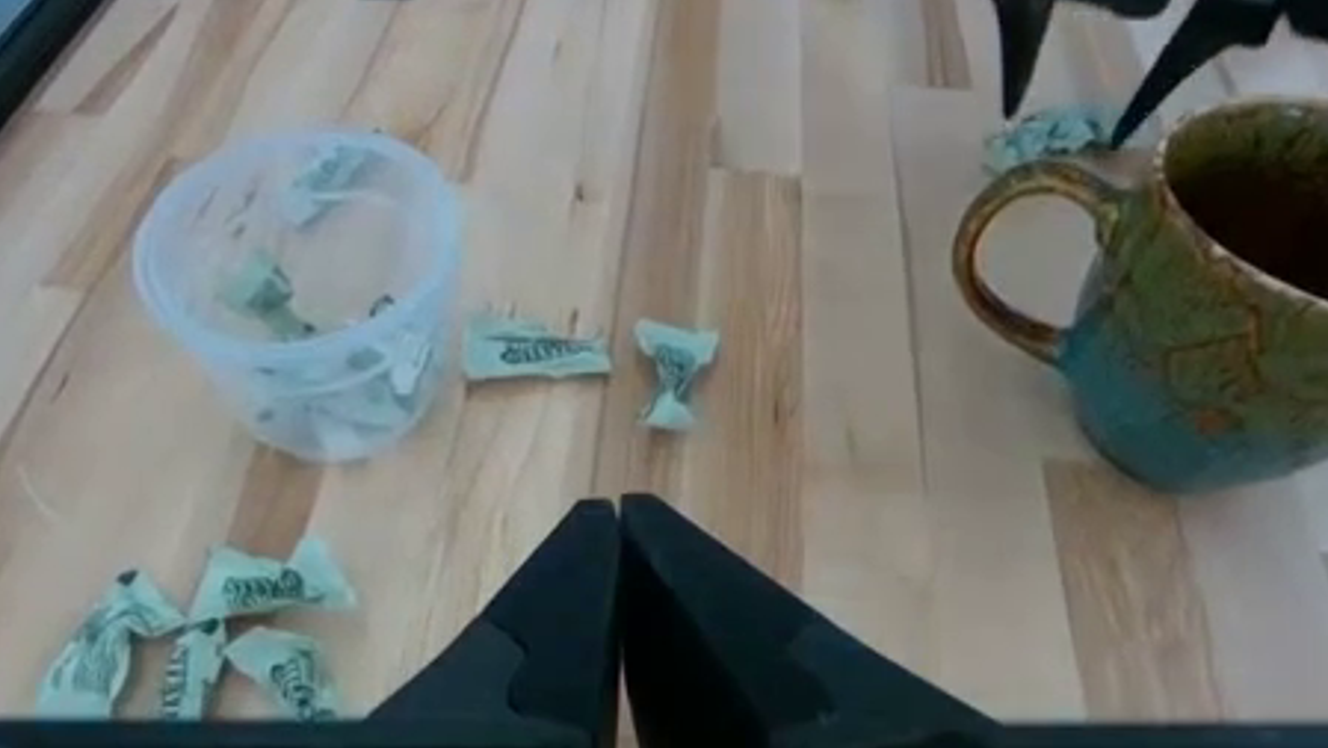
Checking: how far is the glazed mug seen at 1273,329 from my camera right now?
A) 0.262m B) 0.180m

A) 0.262m

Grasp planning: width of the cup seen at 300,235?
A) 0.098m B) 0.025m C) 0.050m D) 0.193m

A) 0.098m

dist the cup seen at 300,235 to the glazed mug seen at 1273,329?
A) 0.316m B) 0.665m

A) 0.316m

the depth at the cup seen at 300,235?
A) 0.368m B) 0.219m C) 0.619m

A) 0.368m

